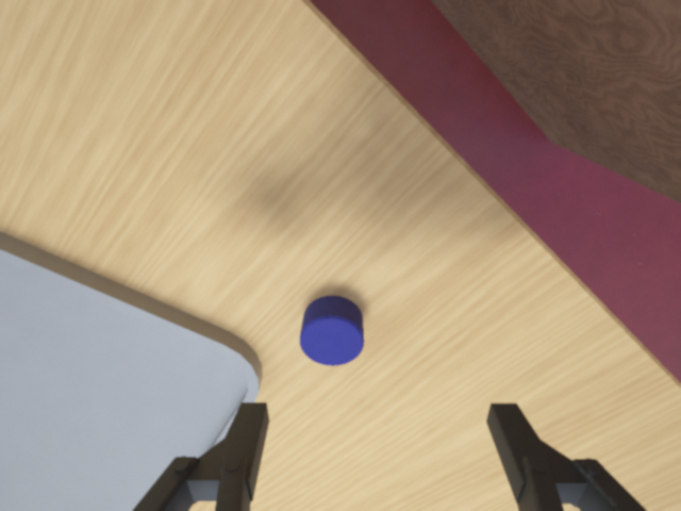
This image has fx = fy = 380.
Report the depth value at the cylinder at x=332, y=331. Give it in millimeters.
197 millimeters.
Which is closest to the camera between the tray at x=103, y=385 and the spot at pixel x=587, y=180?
The tray at x=103, y=385.
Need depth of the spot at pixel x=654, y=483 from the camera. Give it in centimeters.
28.6 centimeters.
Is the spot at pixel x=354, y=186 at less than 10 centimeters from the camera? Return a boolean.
False
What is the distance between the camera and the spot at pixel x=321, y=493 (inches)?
11.8 inches.
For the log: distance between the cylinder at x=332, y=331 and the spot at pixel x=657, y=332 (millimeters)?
1552 millimeters.
